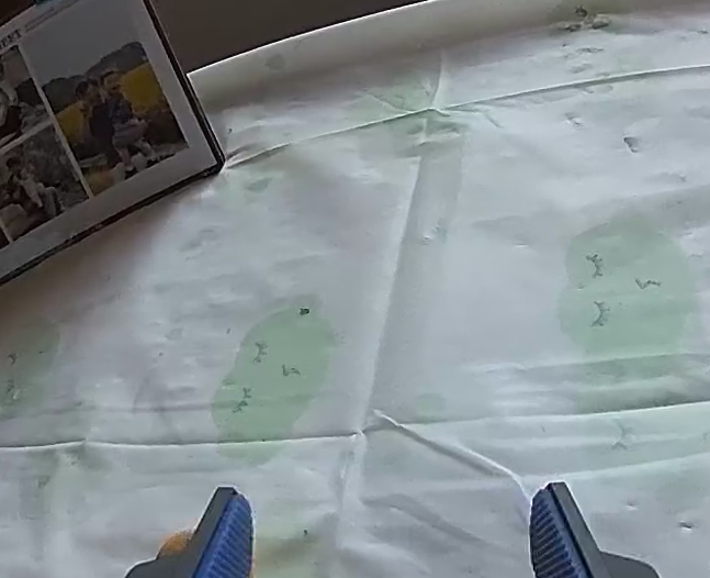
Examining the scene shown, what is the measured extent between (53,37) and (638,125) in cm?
31.8

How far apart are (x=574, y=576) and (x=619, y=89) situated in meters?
0.258

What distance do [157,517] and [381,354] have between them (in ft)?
0.303

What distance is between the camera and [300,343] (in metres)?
0.242

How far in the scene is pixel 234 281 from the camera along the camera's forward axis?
0.287m

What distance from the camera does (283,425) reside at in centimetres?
21.6

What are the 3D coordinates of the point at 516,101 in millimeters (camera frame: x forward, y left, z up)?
(310, -77, 91)

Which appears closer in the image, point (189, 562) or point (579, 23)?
point (189, 562)

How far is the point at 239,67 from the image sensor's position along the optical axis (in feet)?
1.427

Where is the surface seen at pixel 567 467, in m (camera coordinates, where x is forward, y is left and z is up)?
(0.165, -0.055, -0.046)

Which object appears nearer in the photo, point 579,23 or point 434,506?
point 434,506

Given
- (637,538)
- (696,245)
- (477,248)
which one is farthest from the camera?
(477,248)

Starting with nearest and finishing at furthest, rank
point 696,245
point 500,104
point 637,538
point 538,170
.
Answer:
point 637,538 < point 696,245 < point 538,170 < point 500,104

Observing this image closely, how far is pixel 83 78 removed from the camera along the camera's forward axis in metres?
0.359

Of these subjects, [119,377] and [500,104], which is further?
[500,104]

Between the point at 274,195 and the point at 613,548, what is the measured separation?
236 mm

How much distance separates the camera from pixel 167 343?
0.274 meters

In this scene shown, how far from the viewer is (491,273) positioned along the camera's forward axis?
0.230 meters

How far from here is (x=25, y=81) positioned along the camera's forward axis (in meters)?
0.357

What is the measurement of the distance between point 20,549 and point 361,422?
140 millimetres

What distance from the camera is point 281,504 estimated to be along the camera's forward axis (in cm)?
19.2

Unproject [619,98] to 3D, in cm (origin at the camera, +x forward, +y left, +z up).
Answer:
(28.2, -11.9, 8.8)
